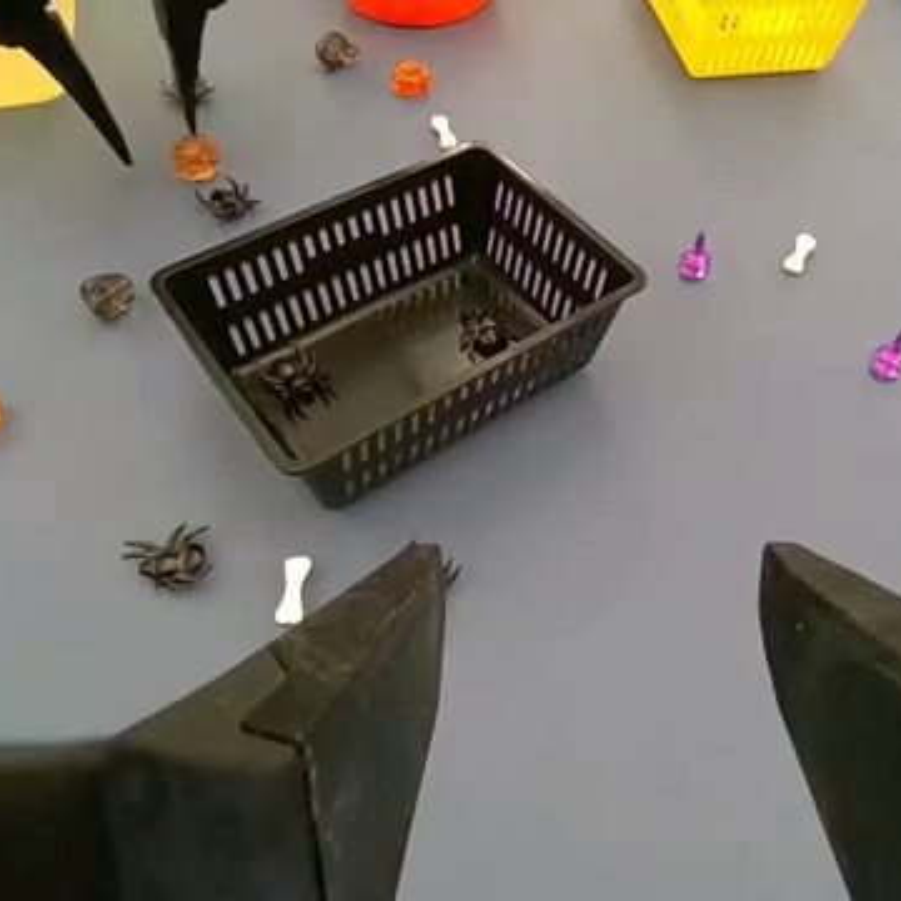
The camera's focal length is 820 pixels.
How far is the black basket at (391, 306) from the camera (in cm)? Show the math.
Physical size ≈ 11.0 cm
Edge pixels: (345, 193), (482, 426)
Size in pixels = √((482 - 345)² + (426 - 193)²) = 270 px
Depth = focal length · physical size / size in pixels = 820 · 11.0 / 270 = 33.4 cm
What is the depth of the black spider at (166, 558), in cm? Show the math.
Physical size ≈ 2.4 cm
Edge pixels: (137, 562), (206, 554)
Size in pixels = √((206 - 137)² + (562 - 554)²) = 69 px
Depth = focal length · physical size / size in pixels = 820 · 2.4 / 69 = 28.5 cm
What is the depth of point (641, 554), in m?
0.30
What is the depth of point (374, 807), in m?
0.07
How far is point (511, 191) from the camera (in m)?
0.35
